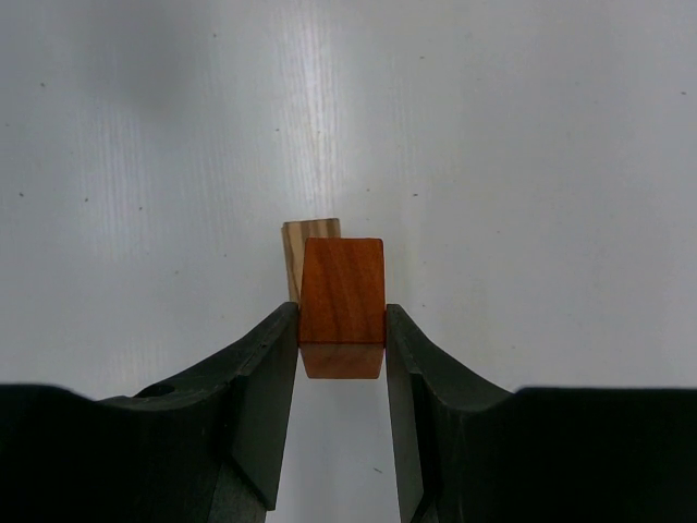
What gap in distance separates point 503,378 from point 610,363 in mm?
85

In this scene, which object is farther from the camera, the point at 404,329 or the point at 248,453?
the point at 404,329

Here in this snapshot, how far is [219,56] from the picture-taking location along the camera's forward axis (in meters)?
0.308

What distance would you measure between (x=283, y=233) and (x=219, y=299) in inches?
4.28

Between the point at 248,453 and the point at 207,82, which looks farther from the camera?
the point at 207,82

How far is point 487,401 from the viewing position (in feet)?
0.226

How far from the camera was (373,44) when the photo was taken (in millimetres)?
314

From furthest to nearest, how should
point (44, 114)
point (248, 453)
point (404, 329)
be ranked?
point (44, 114) → point (404, 329) → point (248, 453)

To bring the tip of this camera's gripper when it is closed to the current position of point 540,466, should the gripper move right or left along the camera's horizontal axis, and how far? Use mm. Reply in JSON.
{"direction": "right", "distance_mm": 19}

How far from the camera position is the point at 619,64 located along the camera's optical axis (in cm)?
32.4

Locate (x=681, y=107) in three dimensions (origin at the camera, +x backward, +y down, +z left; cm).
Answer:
(-32.6, -11.7, -24.9)

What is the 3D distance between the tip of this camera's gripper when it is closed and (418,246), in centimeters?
17.7

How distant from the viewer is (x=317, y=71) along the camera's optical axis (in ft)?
1.024

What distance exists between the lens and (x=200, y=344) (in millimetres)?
309

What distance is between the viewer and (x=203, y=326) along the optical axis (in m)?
0.309

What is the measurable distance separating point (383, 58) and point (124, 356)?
0.946ft

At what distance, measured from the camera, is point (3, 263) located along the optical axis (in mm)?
302

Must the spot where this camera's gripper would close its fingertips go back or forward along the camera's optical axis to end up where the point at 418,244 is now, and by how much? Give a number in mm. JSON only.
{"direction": "forward", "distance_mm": 168}

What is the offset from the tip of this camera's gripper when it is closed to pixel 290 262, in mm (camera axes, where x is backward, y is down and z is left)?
(-78, -17, 30)

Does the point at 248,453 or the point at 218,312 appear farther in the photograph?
the point at 218,312

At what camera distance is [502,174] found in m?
0.320

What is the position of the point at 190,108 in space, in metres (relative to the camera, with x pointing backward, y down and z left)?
(-0.308, -0.109, 0.122)

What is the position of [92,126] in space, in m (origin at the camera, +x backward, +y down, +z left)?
(-0.304, -0.095, 0.191)

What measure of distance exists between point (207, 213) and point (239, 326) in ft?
0.279

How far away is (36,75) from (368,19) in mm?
242

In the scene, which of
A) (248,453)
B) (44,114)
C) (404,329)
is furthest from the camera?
(44,114)

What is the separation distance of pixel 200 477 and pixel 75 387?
12.10 inches
